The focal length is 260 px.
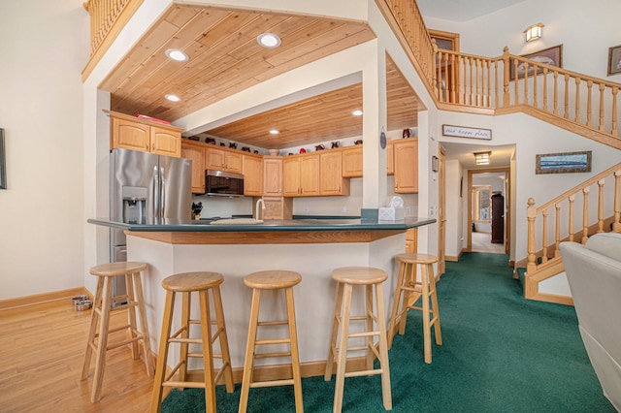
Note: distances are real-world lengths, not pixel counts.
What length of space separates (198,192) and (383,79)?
3.39 meters

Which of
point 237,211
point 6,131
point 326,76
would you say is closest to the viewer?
point 326,76

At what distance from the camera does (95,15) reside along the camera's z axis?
3209mm

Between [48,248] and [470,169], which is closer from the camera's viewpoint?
[48,248]

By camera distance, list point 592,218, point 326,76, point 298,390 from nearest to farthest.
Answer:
point 298,390
point 326,76
point 592,218

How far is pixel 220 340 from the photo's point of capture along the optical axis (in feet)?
5.17

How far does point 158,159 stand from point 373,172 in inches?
103

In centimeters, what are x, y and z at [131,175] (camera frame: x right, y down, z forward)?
(-205, -35, 301)

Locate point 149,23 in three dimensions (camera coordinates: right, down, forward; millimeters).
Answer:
(-1202, -1369, 1964)

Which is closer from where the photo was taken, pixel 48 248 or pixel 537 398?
pixel 537 398

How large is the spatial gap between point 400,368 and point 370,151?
63.0 inches

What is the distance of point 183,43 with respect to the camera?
2150 mm

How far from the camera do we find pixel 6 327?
8.32ft

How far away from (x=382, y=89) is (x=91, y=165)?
3370 millimetres

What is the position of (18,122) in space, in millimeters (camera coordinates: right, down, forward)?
(-3320, -956, 2988)

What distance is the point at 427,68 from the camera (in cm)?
368

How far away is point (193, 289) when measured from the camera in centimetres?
135

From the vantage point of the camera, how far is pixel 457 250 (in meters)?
5.69

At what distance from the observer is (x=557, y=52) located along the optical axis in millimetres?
4863

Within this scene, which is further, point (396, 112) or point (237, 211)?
point (237, 211)

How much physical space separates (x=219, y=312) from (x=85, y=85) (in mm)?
3580

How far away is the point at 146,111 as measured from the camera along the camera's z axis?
3.73 meters

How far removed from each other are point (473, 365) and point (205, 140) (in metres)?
4.83
